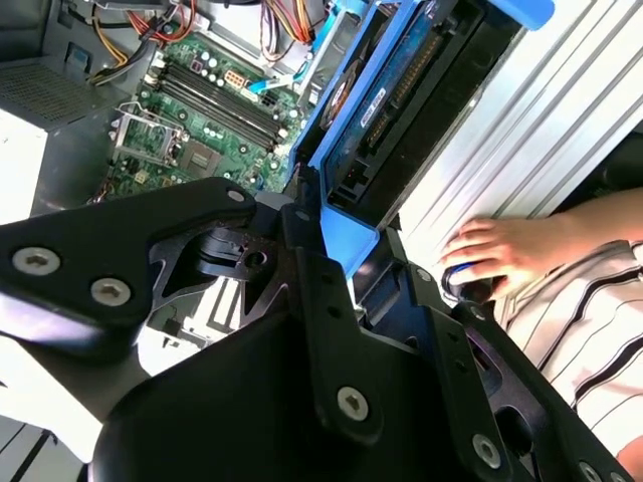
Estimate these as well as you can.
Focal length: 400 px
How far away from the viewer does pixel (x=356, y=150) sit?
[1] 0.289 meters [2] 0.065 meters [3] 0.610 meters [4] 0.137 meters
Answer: 4
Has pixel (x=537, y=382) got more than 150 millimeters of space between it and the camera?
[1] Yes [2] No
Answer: 2
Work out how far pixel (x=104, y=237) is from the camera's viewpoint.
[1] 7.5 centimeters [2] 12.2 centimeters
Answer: 1
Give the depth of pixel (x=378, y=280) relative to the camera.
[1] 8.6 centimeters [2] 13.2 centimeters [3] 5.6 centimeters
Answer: 2
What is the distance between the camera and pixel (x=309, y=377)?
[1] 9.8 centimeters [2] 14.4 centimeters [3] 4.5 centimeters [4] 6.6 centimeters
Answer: 4
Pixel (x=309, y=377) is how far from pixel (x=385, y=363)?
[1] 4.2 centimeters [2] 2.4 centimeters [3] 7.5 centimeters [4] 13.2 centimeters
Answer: 2
